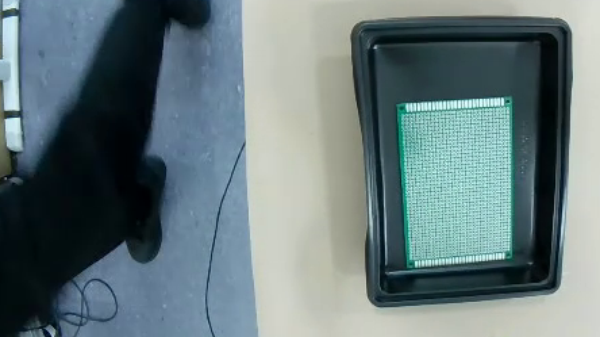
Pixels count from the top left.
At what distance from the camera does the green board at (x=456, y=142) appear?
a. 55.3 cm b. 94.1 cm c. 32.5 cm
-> c. 32.5 cm
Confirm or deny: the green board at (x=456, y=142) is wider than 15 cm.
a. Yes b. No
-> b. No
